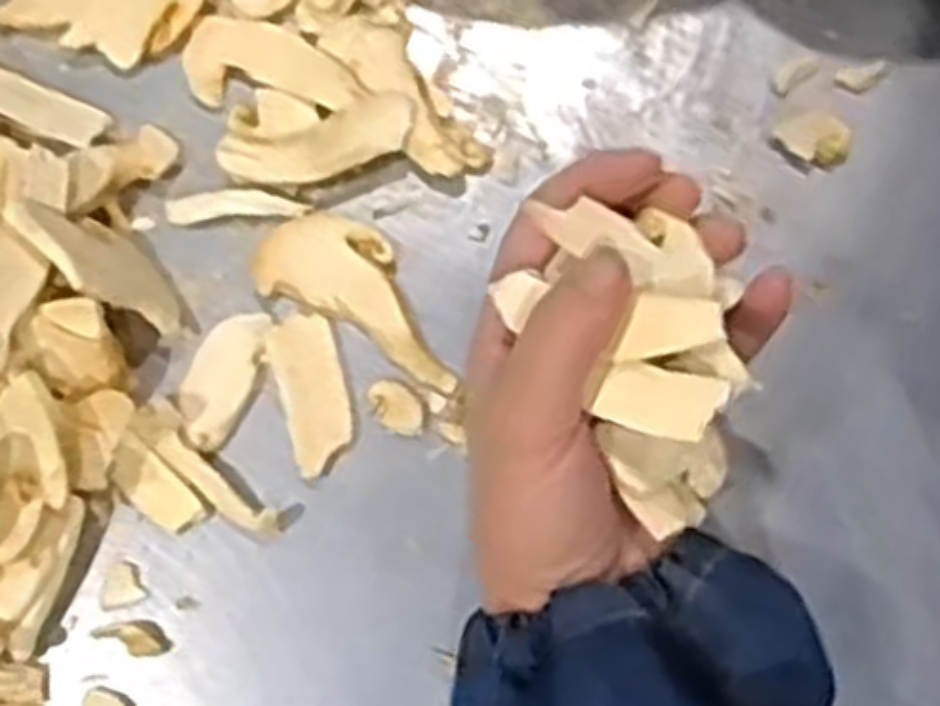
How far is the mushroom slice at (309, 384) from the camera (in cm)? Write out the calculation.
Endpoints: (288, 314), (332, 461)
Physical size ~ 4.7 cm
Size in pixels = sqrt((332 - 288)**2 + (461 - 314)**2) = 153 px
Focal length ~ 1300 px
Depth = focal length * physical size / size in pixels = 1300 * 4.7 / 153 = 39.9 cm
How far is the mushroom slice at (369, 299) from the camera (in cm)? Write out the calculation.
Endpoints: (252, 267), (458, 383)
Physical size ~ 7.4 cm
Size in pixels = sqrt((458 - 252)**2 + (383 - 267)**2) = 236 px
Depth = focal length * physical size / size in pixels = 1300 * 7.4 / 236 = 40.8 cm
